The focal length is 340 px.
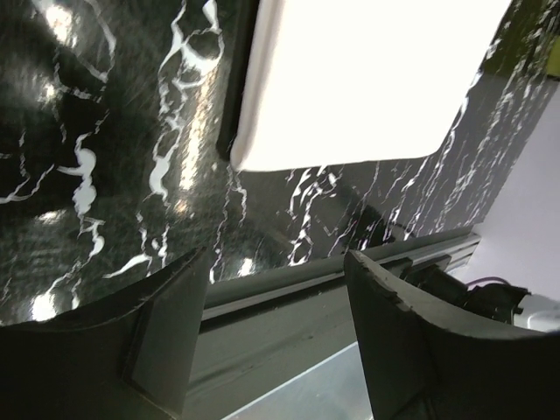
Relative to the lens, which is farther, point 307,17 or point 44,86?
point 307,17

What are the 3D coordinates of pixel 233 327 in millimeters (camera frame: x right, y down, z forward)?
(-38, 89, 266)

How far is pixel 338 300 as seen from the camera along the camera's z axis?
380 mm

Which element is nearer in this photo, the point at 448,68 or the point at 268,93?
the point at 268,93

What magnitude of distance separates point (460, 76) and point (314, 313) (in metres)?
0.261

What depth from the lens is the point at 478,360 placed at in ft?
0.172

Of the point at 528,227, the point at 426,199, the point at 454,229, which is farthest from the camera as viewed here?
the point at 528,227

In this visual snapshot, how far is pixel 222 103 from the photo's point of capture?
0.171m

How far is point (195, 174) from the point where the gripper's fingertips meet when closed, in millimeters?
66

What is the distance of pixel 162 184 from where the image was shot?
16.9 cm

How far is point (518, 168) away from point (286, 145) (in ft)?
2.337

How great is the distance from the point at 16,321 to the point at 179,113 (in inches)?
4.68

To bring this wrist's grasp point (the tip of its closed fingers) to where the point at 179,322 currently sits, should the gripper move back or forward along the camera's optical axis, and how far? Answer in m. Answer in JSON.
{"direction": "back", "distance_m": 0.041}

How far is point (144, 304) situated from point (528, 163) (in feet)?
2.705

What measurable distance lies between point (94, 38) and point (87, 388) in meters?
0.118

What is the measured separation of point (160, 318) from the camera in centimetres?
9.1

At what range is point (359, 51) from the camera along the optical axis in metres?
0.202

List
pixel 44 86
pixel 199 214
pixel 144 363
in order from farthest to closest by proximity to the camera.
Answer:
1. pixel 199 214
2. pixel 44 86
3. pixel 144 363

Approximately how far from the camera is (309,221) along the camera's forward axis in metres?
0.272

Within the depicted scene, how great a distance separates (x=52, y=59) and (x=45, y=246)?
76 millimetres

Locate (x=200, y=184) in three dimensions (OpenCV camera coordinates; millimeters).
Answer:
(-43, -16, 184)

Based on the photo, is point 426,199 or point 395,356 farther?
point 426,199

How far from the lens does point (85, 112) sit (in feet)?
0.431

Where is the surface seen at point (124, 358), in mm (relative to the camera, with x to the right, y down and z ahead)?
(-33, 30, 71)

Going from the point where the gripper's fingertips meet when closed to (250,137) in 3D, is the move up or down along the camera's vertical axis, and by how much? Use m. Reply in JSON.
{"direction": "up", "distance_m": 0.058}

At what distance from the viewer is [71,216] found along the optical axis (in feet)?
0.479

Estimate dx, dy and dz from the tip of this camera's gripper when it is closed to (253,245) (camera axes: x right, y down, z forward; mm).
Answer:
(-18, 3, 89)
